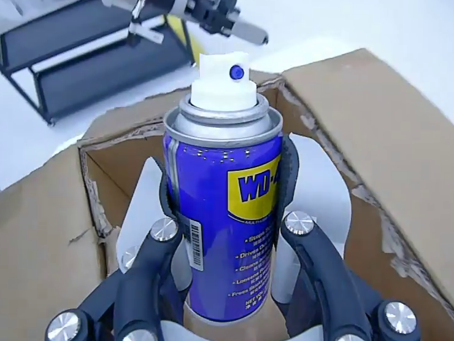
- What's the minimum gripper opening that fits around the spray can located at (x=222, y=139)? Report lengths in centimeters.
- From the image, the width of the spray can located at (x=222, y=139) is estimated at 4.0 cm.
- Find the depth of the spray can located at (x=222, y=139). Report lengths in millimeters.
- The spray can located at (x=222, y=139) lies at roughly 94 mm from the camera.
